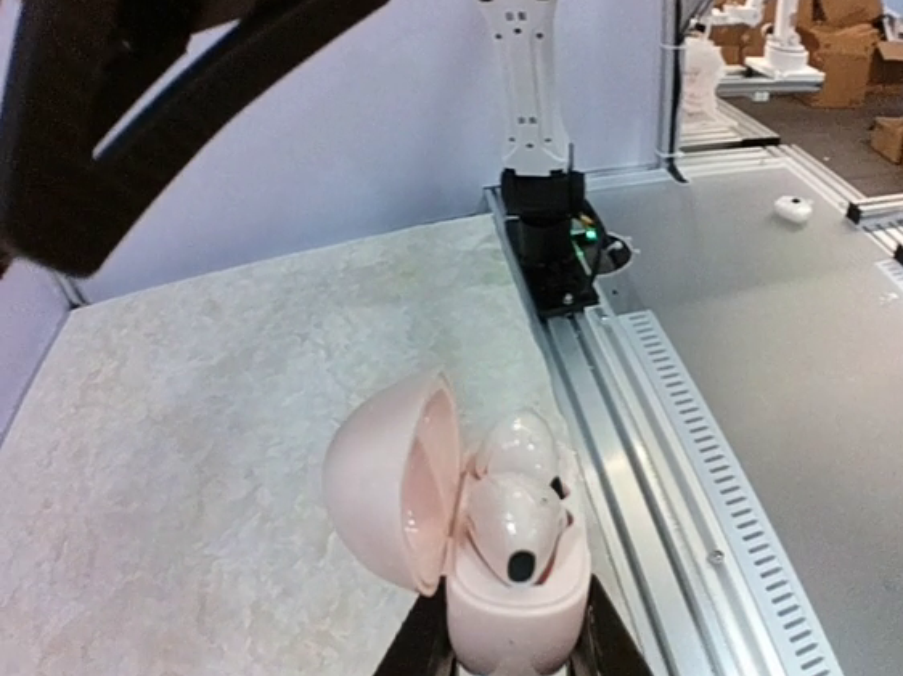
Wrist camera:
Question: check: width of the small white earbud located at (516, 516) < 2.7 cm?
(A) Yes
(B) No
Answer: A

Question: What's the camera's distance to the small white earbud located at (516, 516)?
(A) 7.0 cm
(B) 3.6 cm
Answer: A

